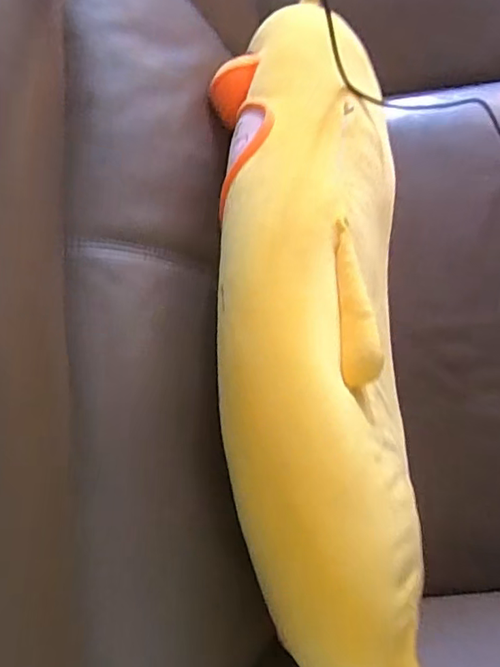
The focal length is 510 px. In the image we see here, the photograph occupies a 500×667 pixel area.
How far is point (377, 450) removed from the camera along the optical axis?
0.401m

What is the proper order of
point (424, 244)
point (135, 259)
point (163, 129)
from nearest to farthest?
1. point (135, 259)
2. point (163, 129)
3. point (424, 244)

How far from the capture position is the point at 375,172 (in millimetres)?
578

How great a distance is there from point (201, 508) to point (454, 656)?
1.105 feet

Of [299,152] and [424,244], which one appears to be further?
[424,244]

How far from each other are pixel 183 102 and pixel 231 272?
242 millimetres

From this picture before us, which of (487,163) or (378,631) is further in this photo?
(487,163)

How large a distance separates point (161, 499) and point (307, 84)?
47.6cm

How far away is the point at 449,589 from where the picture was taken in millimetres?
661

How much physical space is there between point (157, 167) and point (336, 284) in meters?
0.233

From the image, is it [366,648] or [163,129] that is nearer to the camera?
[366,648]

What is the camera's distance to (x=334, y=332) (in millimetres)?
416

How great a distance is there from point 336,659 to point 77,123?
1.640 feet

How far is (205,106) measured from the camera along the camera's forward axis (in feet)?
1.951

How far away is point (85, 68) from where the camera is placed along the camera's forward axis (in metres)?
0.503

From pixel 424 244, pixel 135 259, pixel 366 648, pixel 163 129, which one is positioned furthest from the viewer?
pixel 424 244

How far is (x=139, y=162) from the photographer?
52.6 centimetres

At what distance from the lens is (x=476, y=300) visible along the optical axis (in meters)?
0.696

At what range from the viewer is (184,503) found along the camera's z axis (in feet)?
1.878

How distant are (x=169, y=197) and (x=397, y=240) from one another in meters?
0.343

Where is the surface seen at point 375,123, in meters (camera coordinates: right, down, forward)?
(0.142, -0.235, 0.591)

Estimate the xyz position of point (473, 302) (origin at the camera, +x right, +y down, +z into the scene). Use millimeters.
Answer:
(305, -42, 697)

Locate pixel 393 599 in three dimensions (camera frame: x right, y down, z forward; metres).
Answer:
(0.103, 0.191, 0.352)
